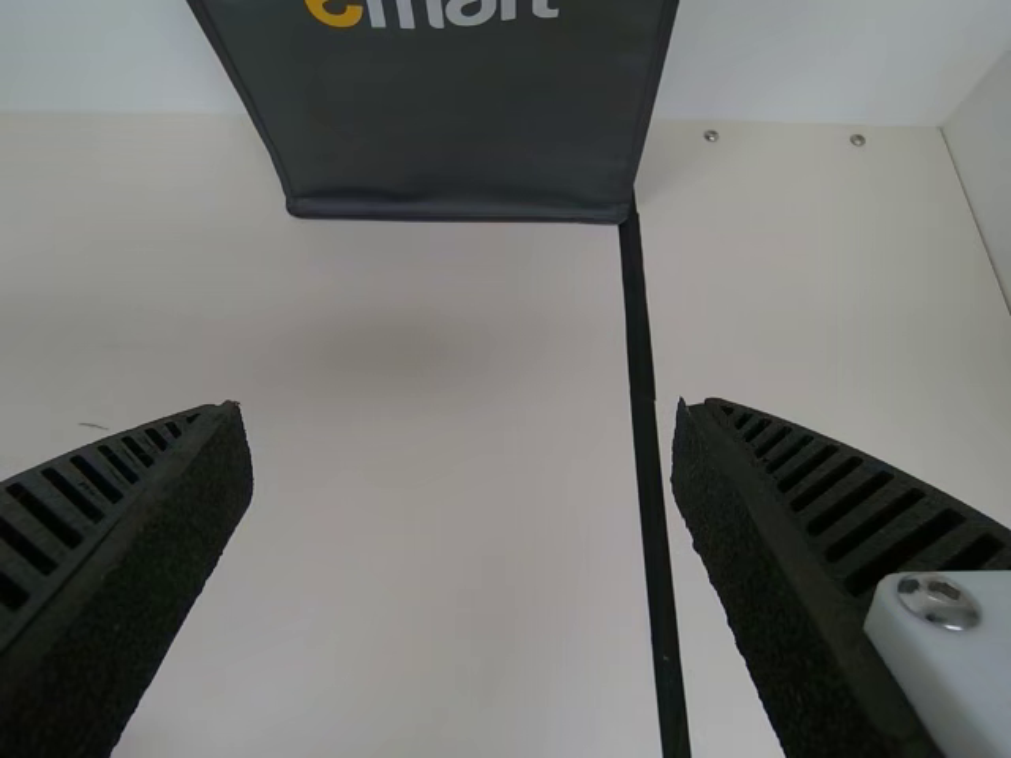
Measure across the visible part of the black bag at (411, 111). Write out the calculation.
True size ≈ 28.5 cm
Endpoints: (250, 111), (650, 111)
Size in pixels = 650 − 250 = 400 px
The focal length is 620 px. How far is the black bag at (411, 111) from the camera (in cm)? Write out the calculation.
Distance from the camera = focal length × true size / size in pixels = 620 × 28.5 / 400 = 44.2 cm
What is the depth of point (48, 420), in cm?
45.5
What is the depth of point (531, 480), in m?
0.441
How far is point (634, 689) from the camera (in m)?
0.386
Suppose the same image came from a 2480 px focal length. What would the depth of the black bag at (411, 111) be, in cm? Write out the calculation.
Distance from the camera = focal length × true size / size in pixels = 2480 × 28.5 / 400 = 176.7 cm
